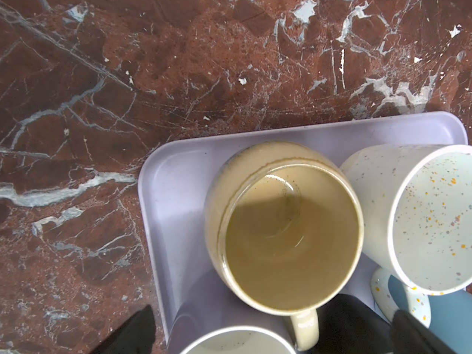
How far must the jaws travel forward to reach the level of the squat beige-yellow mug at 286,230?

Roughly 0.109 m.

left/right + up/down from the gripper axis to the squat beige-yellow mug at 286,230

Right by 0.015 m, then down by 0.040 m.

